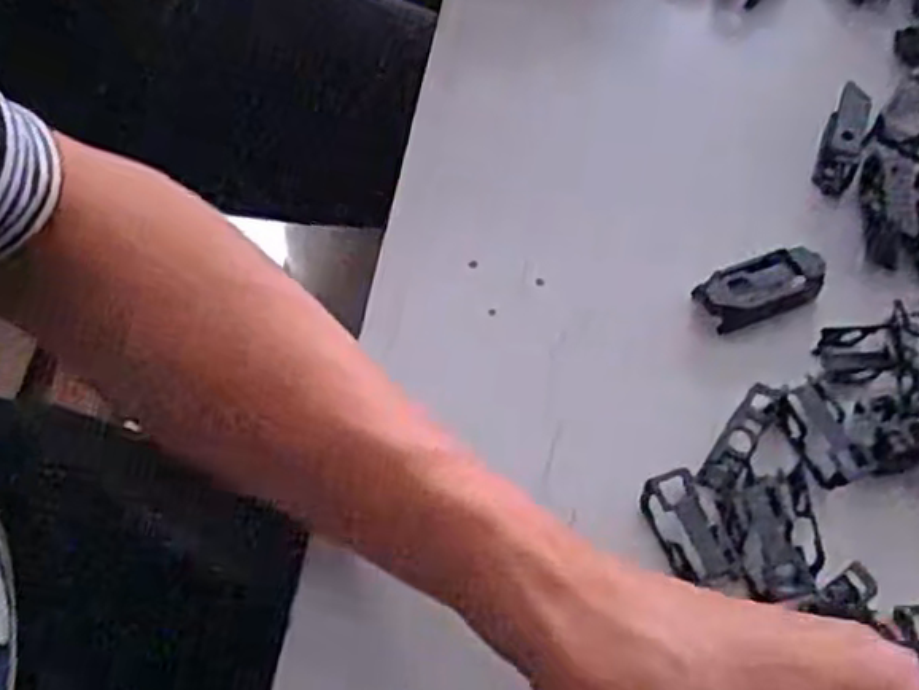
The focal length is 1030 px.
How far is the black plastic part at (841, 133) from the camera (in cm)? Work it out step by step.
Opposite edges: (858, 85), (827, 196)
True span ≈ 4.8 cm
Span in pixels = √((858 − 827)² + (196 − 85)²) = 115 px
Depth = focal length × true span ÷ span in pixels = 1030 × 4.8 ÷ 115 = 43.0 cm
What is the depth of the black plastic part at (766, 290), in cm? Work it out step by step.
Opposite edges: (702, 307), (825, 261)
True span ≈ 5.0 cm
Span in pixels = √((825 − 702)² + (307 − 261)²) = 131 px
Depth = focal length × true span ÷ span in pixels = 1030 × 5.0 ÷ 131 = 39.3 cm
